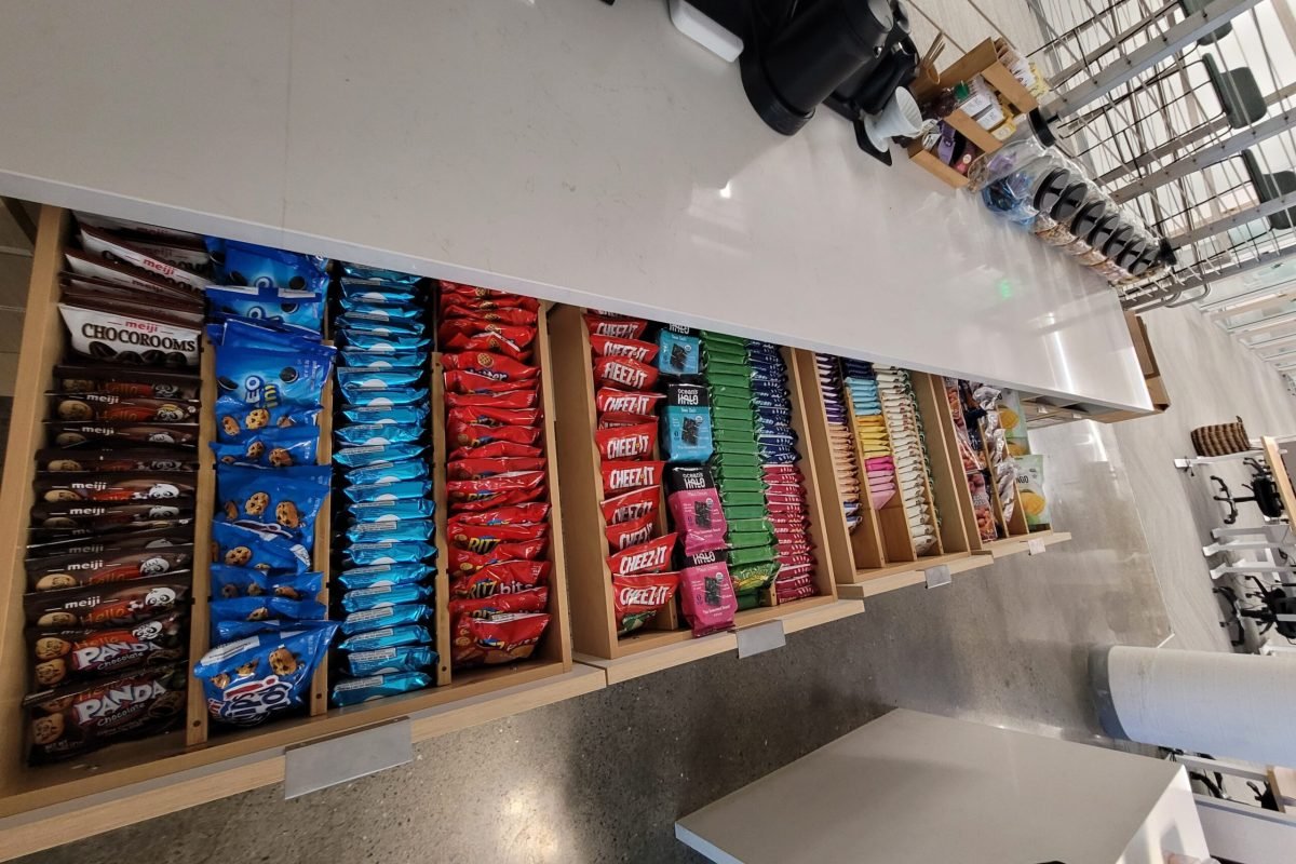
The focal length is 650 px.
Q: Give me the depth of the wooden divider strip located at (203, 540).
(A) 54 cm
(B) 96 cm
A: A
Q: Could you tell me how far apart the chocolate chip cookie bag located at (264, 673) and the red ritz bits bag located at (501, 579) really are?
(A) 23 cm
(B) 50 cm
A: A
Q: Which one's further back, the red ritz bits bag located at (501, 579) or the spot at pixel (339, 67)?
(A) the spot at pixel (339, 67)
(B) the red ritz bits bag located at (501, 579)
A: B
